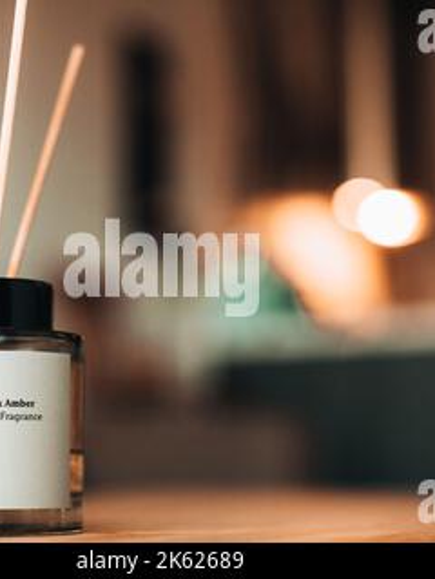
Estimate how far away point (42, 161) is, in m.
0.751
